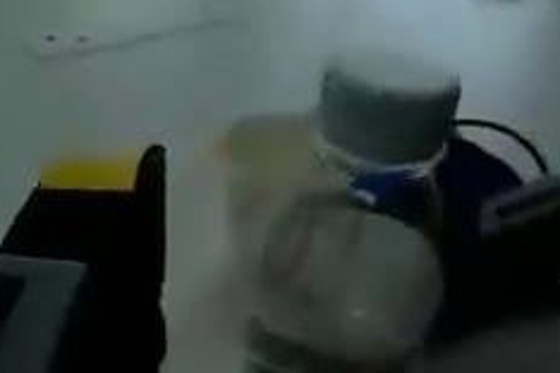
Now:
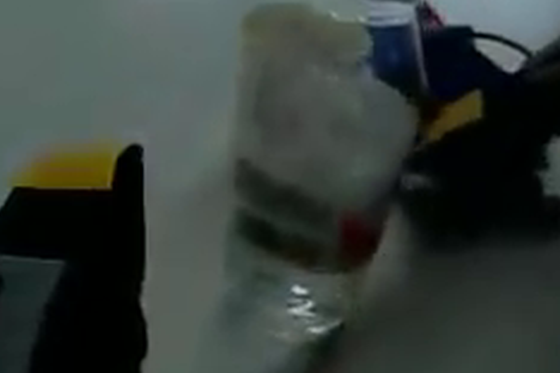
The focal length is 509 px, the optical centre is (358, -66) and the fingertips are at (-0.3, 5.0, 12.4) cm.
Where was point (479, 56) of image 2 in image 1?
[467, 143]
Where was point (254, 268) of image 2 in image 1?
out of view
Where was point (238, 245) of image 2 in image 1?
out of view
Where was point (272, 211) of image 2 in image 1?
[291, 366]
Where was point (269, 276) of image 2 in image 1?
out of view
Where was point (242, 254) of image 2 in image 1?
out of view
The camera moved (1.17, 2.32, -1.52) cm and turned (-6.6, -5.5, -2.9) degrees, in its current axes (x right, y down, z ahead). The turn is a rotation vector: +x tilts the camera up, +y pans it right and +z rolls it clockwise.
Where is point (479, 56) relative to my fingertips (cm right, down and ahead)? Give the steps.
In image 1: (467, 143)
Lens distortion: too large to triangulate
Depth by eye ≈ 33.3 cm
Right of the camera ≈ 8.3 cm
Down from the camera ≈ 8.3 cm
From the fingertips = (right, down, depth) - fingertips = (8.3, 8.3, 33.3) - (-0.3, 5.0, 12.4) = (8.6, 3.3, 20.9) cm
If I closed now, would that point be between the fingertips? no
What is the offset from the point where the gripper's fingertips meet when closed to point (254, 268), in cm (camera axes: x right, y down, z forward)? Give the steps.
In image 1: out of view, so can't triangulate
Depth by eye ≈ 14.1 cm
Right of the camera ≈ -3.5 cm
Down from the camera ≈ 11.2 cm
From the fingertips = (right, down, depth) - fingertips = (-3.5, 11.2, 14.1) - (-0.3, 5.0, 12.4) = (-3.2, 6.2, 1.7) cm
If I closed now, would that point be between the fingertips? no
